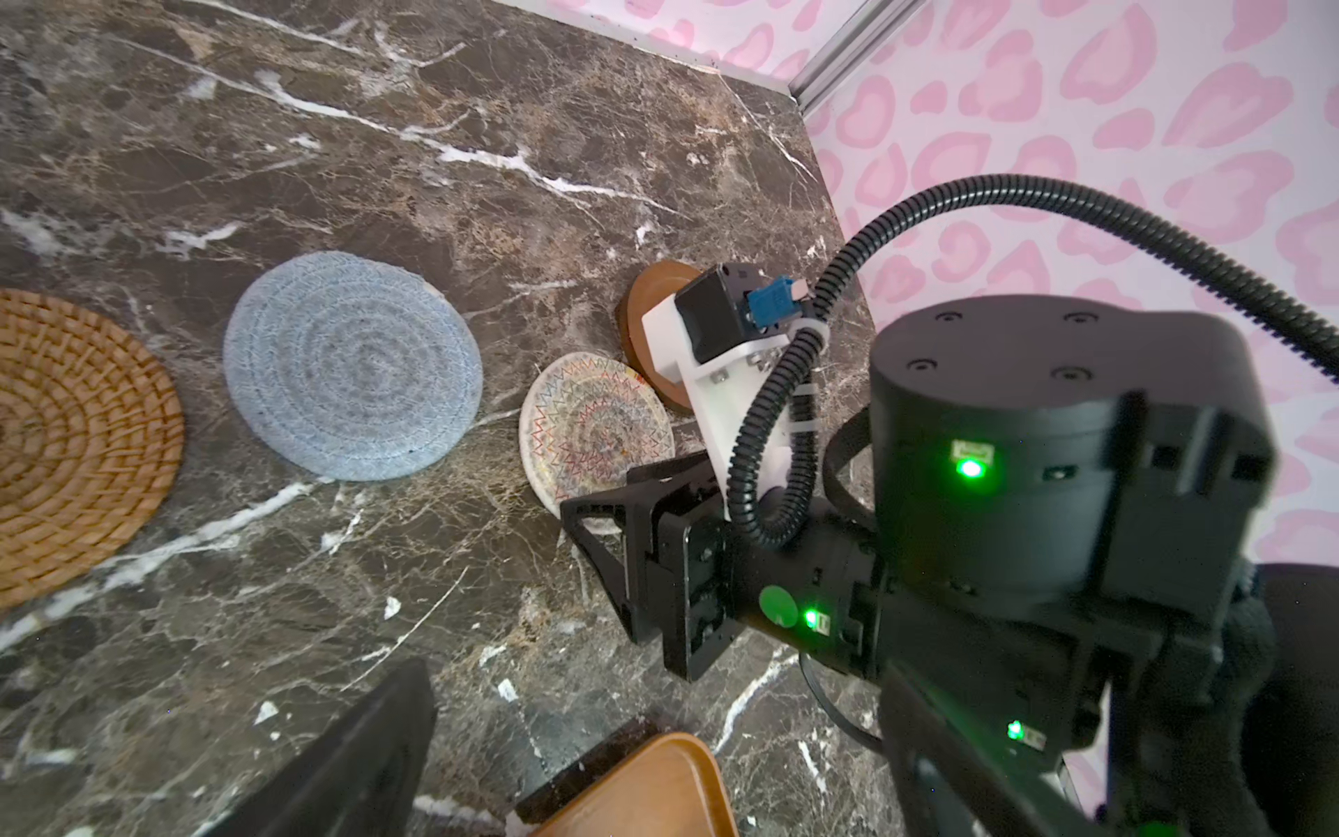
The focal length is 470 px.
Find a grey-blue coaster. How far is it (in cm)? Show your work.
Location: (351, 350)
Edges: (324, 475), (380, 262)
Size in pixels = sqrt((380 - 324)**2 + (475 - 262)**2) = 220 px
Physical size ~ 10.3 cm
Depth = focal length * physical size / size in pixels = 470 * 10.3 / 220 = 22.0 cm
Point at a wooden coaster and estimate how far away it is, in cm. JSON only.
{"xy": [667, 274], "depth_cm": 35.1}
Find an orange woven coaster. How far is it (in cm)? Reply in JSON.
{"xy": [127, 434], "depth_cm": 17.7}
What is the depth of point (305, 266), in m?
0.222
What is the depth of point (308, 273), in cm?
22.2
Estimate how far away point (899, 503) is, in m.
0.117
